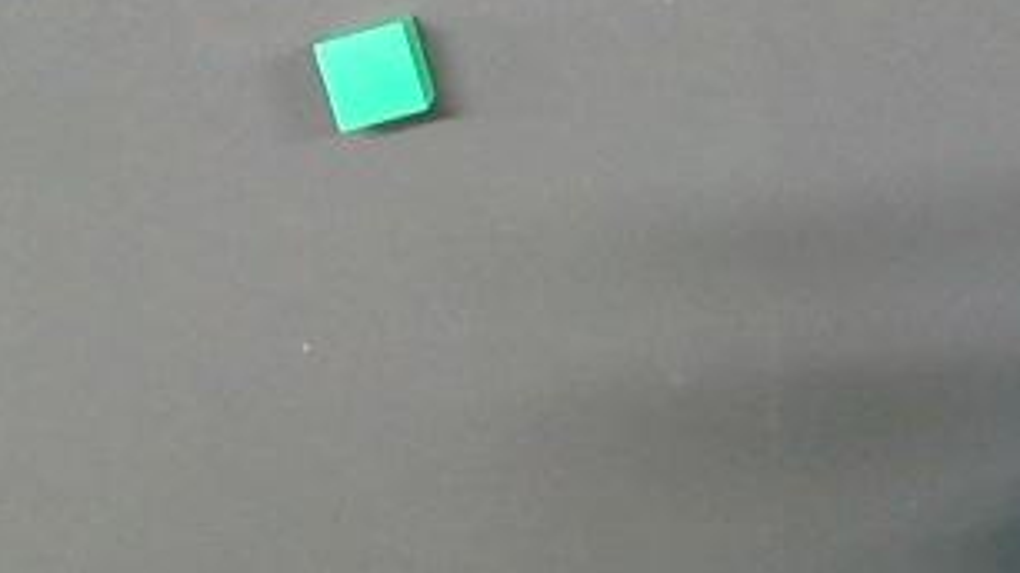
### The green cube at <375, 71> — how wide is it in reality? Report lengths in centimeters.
3.9 centimeters

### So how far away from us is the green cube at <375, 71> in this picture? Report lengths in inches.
19.5 inches

